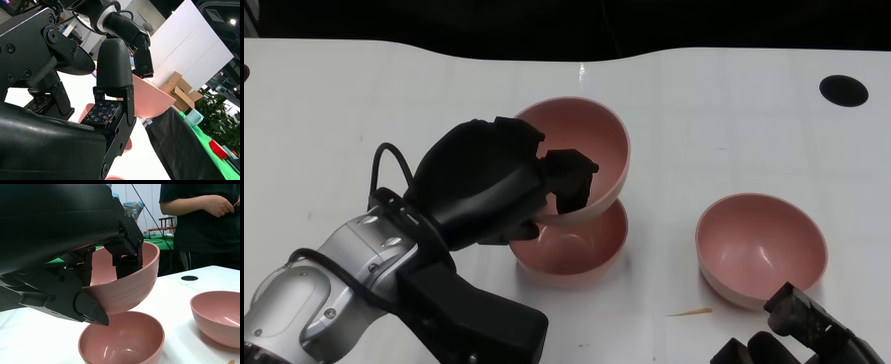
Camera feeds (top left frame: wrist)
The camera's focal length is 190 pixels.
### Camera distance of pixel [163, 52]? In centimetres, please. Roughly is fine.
Maybe 232 cm.

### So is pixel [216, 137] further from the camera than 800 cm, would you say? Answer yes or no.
no

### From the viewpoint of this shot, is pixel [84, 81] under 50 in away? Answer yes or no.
yes

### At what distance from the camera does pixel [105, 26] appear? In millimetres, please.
About 323 mm.

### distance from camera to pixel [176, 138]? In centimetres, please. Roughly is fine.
Somewhere near 106 cm.

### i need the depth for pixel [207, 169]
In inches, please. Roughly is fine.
It's about 34 in away.

